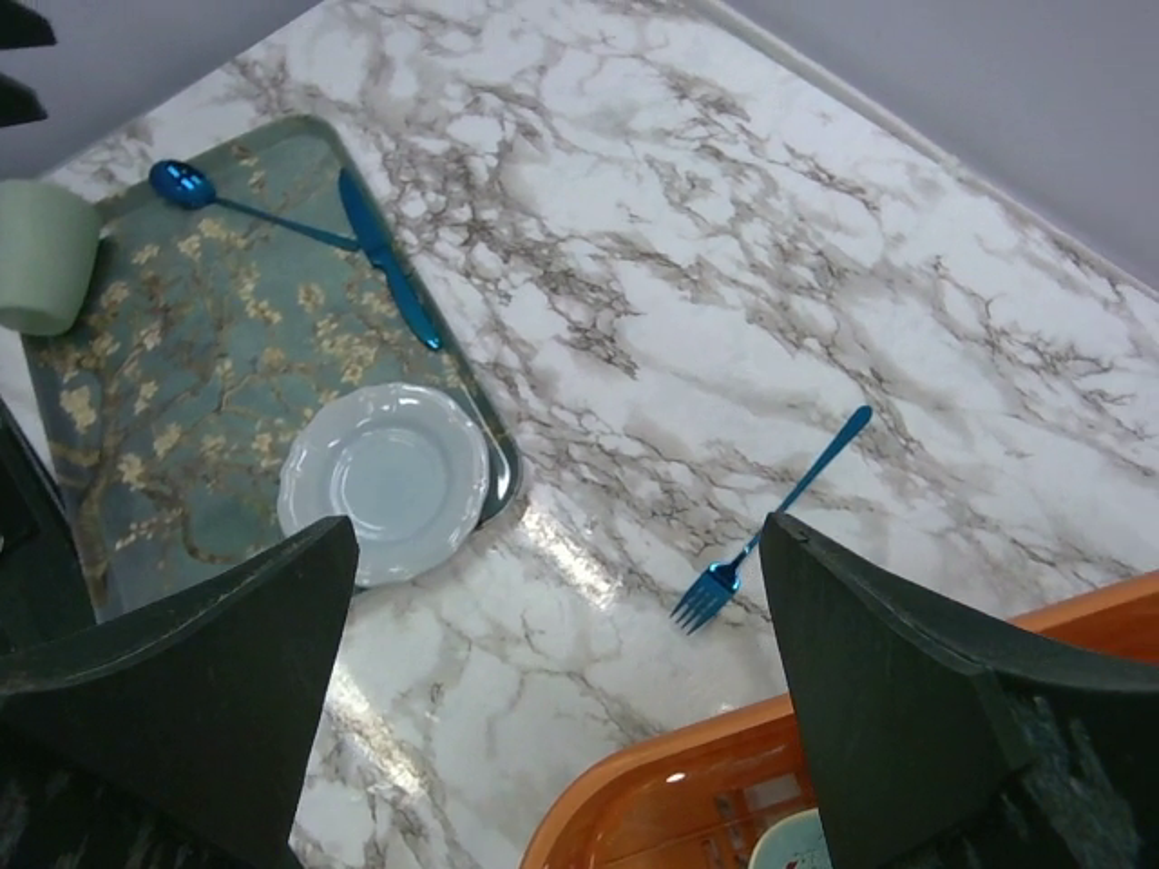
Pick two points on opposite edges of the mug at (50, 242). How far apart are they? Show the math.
Actual span ≈ 12.0 cm
Edge pixels: (50, 185), (50, 334)
Span in the image = 334 − 185 = 149 px
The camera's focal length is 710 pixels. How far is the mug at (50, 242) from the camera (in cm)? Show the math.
Depth = focal length × actual span ÷ span in the image = 710 × 12.0 ÷ 149 = 57.2 cm
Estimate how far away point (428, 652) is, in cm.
47.2
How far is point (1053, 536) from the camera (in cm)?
47.2
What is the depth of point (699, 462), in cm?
51.0
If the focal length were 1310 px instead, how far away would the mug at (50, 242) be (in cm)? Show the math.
Depth = focal length × actual span ÷ span in the image = 1310 × 12.0 ÷ 149 = 105.5 cm
